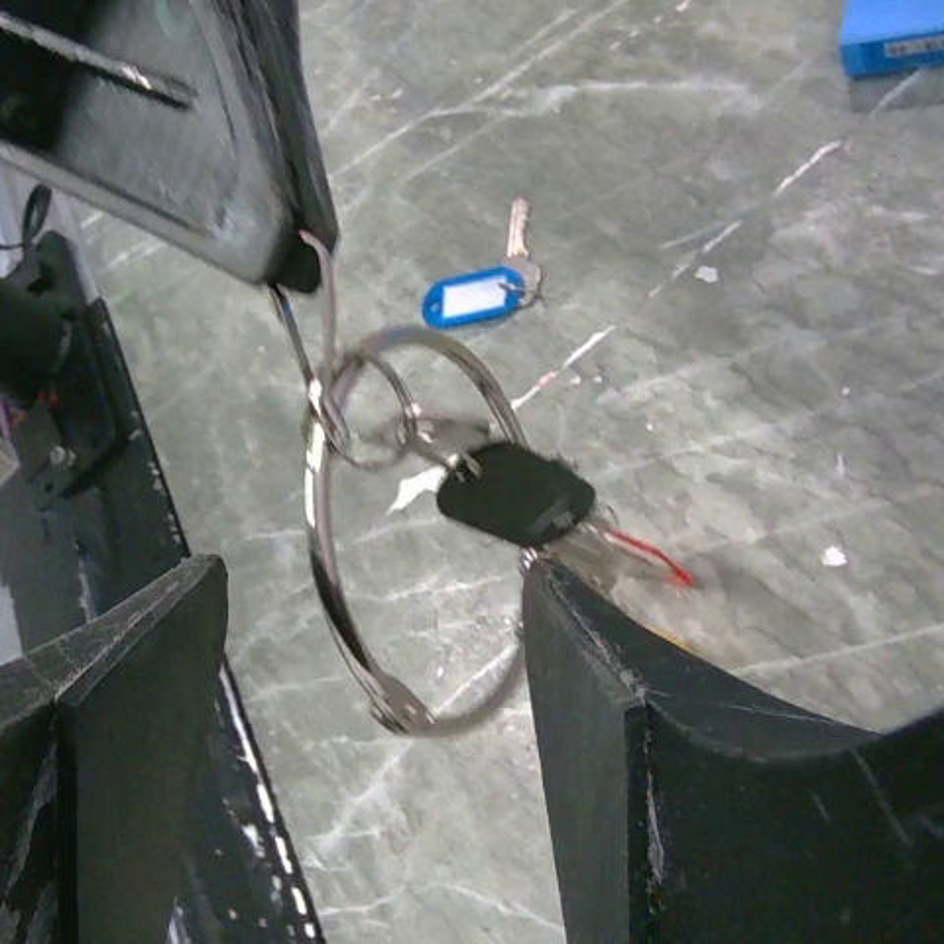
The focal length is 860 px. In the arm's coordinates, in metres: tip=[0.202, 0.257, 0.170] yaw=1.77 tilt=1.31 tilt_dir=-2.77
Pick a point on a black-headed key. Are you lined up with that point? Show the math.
Black-headed key: at (512, 492)
Where the gripper would land if lowered straight down: (660, 687)
Offset right in the image ≈ 0.015 m (measured in the arm's xy plane; from this camera angle, the point appears left of the landing spot)
Offset up in the image ≈ 0.020 m
Image right, in the arm's axes = (cos(yaw), sin(yaw)) = (cos(1.77), sin(1.77)) = (-0.198, 0.980)
Image up, in the arm's axes = (-sin(yaw), cos(yaw)) = (-0.980, -0.198)
Move = offset right * image right + offset up * image up = 0.015 * (-0.198, 0.980) + 0.020 * (-0.980, -0.198) = (-0.023, 0.011) m
Target = tip + move = (0.202, 0.257) + (-0.023, 0.011) = (0.179, 0.268) m
Distance to move = sqrt((-0.023)^2 + 0.011^2) = 0.025 m
Lined up (within 0.02 m)? 0.025 >= 0.02, so no
